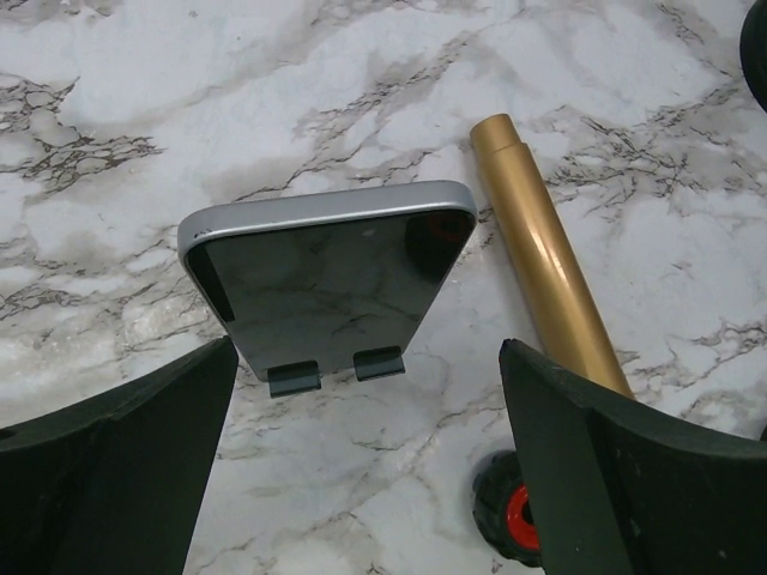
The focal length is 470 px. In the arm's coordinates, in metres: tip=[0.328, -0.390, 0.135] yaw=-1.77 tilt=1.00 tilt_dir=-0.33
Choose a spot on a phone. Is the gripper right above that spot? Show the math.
Phone: at (320, 284)
Going straight down, the gripper lands at: (347, 350)
Error right in the image ≈ -0.015 m
Error up in the image ≈ 0.019 m
Image right, in the arm's axes = (cos(yaw), sin(yaw)) = (cos(-1.77), sin(-1.77)) = (-0.198, -0.980)
Image up, in the arm's axes = (-sin(yaw), cos(yaw)) = (0.980, -0.198)
Move = error right * image right + error up * image up = -0.015 * (-0.198, -0.980) + 0.019 * (0.980, -0.198) = (0.022, 0.011) m
Goal = tip + move = (0.328, -0.390) + (0.022, 0.011) = (0.350, -0.379) m
Length of the move = sqrt(0.022^2 + 0.011^2) = 0.025 m
Lined up (within 0.02 m)? 0.025 >= 0.02, so no
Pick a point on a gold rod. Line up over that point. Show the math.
Gold rod: at (563, 308)
Going straight down, the gripper lands at: (347, 350)
Error right in the image ≈ 0.120 m
Error up in the image ≈ 0.021 m
Image right, in the arm's axes = (cos(yaw), sin(yaw)) = (cos(-1.77), sin(-1.77)) = (-0.198, -0.980)
Image up, in the arm's axes = (-sin(yaw), cos(yaw)) = (0.980, -0.198)
Move = error right * image right + error up * image up = 0.120 * (-0.198, -0.980) + 0.021 * (0.980, -0.198) = (-0.003, -0.122) m
Goal = tip + move = (0.328, -0.390) + (-0.003, -0.122) = (0.325, -0.512) m
Length of the move = sqrt((-0.003)^2 + (-0.122)^2) = 0.122 m
Lined up before moving (within 0.02 m)? 0.122 >= 0.02, so no
